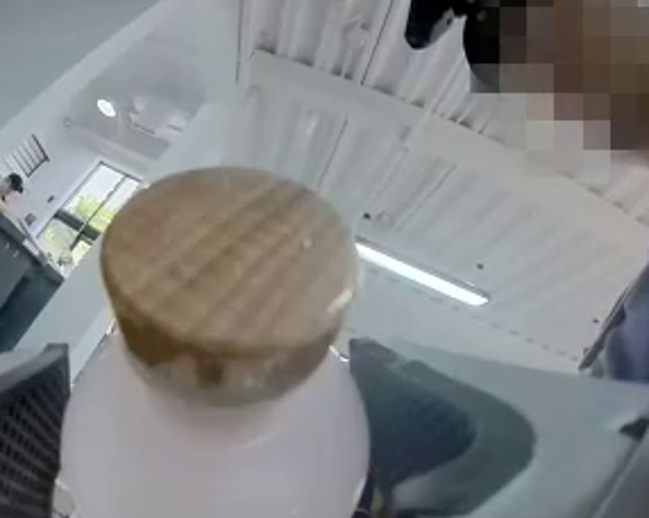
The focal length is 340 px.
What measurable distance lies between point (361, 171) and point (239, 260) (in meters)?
2.487

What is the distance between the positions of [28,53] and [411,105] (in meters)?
1.863

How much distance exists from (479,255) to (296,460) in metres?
3.052

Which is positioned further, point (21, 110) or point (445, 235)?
point (445, 235)

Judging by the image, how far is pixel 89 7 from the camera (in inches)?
33.92

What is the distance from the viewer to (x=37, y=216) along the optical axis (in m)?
4.677

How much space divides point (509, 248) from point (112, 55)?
2853 mm

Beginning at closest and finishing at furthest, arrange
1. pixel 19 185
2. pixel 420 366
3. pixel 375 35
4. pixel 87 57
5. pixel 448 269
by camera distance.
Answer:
pixel 420 366 → pixel 87 57 → pixel 375 35 → pixel 448 269 → pixel 19 185

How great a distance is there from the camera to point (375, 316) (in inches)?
181.34

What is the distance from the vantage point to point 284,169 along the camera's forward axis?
8.844ft

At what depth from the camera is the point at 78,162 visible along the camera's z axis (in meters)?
5.057

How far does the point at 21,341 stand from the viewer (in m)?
1.130

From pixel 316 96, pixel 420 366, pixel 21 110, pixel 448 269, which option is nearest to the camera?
pixel 420 366

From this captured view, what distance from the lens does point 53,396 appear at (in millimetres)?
65

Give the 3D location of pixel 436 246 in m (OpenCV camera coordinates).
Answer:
(0.928, -0.086, 2.939)

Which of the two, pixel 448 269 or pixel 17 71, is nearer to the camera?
pixel 17 71

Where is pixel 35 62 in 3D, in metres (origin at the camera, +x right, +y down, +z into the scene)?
(-0.895, -0.606, 0.700)

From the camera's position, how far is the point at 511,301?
328.5 cm

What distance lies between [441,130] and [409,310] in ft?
8.553

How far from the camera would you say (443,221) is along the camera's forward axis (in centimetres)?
263.8

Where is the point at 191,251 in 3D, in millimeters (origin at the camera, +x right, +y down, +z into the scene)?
(-19, -1, 48)

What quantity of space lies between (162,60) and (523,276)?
13.650 ft
